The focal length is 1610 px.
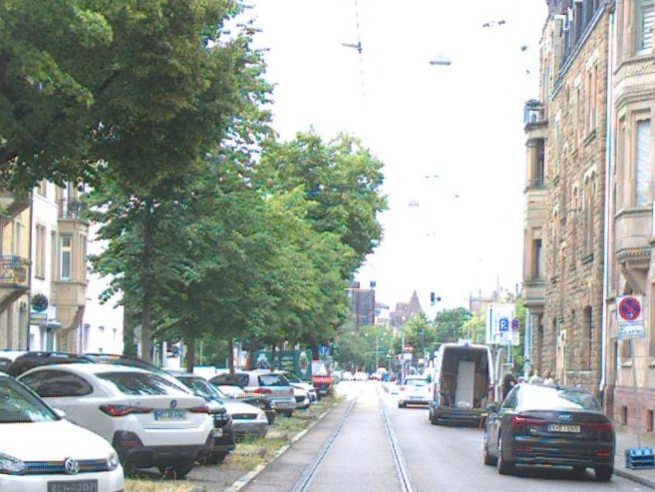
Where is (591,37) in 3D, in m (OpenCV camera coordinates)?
(8.32, -6.24, 50.77)

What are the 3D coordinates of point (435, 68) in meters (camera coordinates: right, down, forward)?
(2.40, -3.73, 35.94)

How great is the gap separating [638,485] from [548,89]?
42098 millimetres

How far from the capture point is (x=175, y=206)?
35.4 meters

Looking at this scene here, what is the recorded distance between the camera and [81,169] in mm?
21760

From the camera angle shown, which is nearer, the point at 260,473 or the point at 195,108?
the point at 195,108

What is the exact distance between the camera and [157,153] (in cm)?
2148

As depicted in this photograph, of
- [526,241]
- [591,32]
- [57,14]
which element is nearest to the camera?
[57,14]

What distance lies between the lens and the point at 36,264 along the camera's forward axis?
241 ft

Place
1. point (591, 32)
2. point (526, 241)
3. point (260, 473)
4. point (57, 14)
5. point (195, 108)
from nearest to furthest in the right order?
1. point (57, 14)
2. point (195, 108)
3. point (260, 473)
4. point (591, 32)
5. point (526, 241)

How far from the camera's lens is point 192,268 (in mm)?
29536

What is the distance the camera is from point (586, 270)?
5022 cm

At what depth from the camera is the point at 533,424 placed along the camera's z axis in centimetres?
2514

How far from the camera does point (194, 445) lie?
2130 centimetres

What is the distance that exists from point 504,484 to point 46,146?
775 centimetres

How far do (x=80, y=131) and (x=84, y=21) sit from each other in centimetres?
788

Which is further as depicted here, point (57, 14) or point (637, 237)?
point (637, 237)

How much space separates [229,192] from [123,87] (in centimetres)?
1649

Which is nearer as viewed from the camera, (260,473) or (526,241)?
(260,473)

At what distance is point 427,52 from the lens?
36.2 m

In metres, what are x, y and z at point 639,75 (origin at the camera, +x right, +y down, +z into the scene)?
(7.80, -4.05, 40.26)

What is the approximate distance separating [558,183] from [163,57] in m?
42.0

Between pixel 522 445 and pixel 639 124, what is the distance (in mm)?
17241
